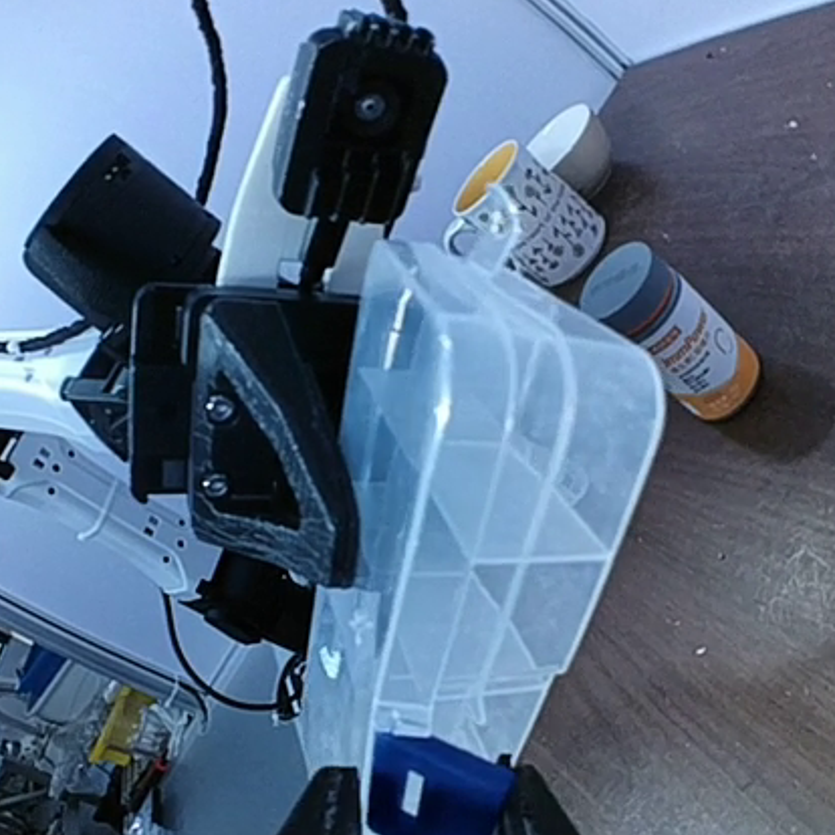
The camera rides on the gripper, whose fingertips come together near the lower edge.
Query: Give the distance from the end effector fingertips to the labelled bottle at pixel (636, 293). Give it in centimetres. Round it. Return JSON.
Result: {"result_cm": 28}
